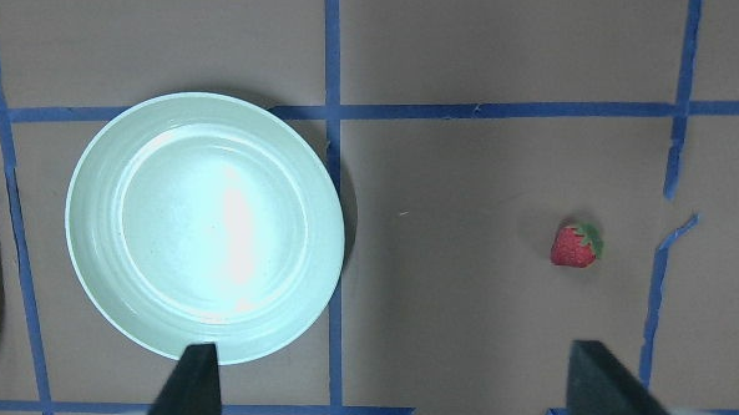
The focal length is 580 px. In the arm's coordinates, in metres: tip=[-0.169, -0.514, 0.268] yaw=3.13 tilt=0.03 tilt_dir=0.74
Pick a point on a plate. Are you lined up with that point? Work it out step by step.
Plate: pixel (206, 218)
Spot straight below the gripper: (382, 186)
Error right in the picture ≈ -0.128 m
Error up in the picture ≈ -0.020 m
Picture right, in the arm's axes = (cos(yaw), sin(yaw)) = (cos(3.13), sin(3.13)) = (-1.000, 0.012)
Picture up, in the arm's axes = (-sin(yaw), cos(yaw)) = (-0.012, -1.000)
Move = error right × picture right + error up × picture up = -0.128 × (-1.000, 0.012) + (-0.020) × (-0.012, -1.000) = (0.128, 0.018) m
Goal = tip + move = (-0.169, -0.514) + (0.128, 0.018) = (-0.041, -0.496) m
Length of the move = √(0.128² + 0.018²) = 0.129 m
Lined up (within 0.02 m)? 0.129 ≥ 0.02, so no
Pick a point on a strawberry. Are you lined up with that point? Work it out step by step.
Strawberry: pixel (577, 248)
Spot straight below the gripper: (382, 186)
Error right in the picture ≈ 0.130 m
Error up in the picture ≈ -0.038 m
Picture right, in the arm's axes = (cos(yaw), sin(yaw)) = (cos(3.13), sin(3.13)) = (-1.000, 0.012)
Picture up, in the arm's axes = (-sin(yaw), cos(yaw)) = (-0.012, -1.000)
Move = error right × picture right + error up × picture up = 0.130 × (-1.000, 0.012) + (-0.038) × (-0.012, -1.000) = (-0.130, 0.040) m
Goal = tip + move = (-0.169, -0.514) + (-0.130, 0.040) = (-0.299, -0.474) m
Length of the move = √((-0.130)² + 0.040²) = 0.136 m
Lined up (within 0.02 m)? 0.136 ≥ 0.02, so no
